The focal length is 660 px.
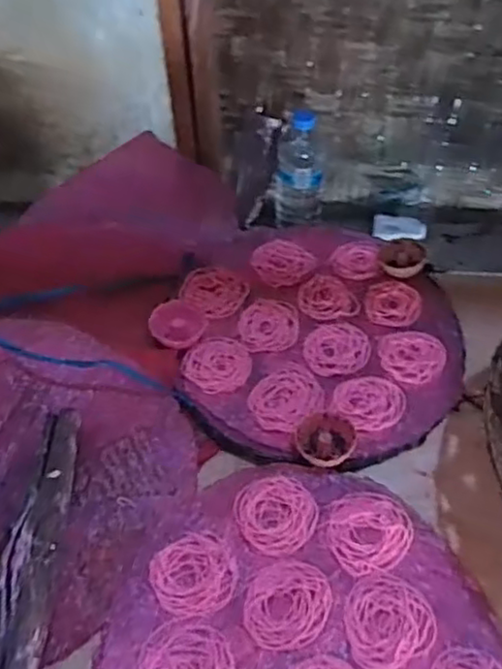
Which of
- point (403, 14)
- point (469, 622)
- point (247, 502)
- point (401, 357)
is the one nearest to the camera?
point (469, 622)

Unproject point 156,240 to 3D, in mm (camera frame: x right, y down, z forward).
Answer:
(-129, -130, 939)

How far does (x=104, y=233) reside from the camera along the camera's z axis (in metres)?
0.92

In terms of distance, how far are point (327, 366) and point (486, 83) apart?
468 mm

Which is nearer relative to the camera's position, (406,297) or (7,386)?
(7,386)

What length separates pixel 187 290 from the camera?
803 millimetres

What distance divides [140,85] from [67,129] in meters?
0.13

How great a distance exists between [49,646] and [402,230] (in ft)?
2.40

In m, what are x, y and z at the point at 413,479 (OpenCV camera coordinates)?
(0.168, 0.149, 0.669)

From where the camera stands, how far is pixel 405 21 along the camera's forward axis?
2.749ft

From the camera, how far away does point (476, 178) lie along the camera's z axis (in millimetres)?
998

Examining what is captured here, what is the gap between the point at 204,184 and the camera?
3.074 feet

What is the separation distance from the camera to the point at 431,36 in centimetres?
84.9

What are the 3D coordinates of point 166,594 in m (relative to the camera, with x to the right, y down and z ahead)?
(-0.074, 0.231, 0.593)

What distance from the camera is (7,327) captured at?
2.364 ft

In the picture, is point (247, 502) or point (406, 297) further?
point (406, 297)

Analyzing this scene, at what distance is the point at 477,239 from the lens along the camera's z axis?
1018 millimetres

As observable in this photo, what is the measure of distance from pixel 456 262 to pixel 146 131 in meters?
0.51

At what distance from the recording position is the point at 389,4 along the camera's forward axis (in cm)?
82.1

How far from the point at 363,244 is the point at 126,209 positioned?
325 millimetres

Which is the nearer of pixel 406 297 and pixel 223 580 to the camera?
pixel 223 580

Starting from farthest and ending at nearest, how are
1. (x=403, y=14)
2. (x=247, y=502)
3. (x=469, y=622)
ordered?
1. (x=403, y=14)
2. (x=247, y=502)
3. (x=469, y=622)

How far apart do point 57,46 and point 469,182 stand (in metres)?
0.61
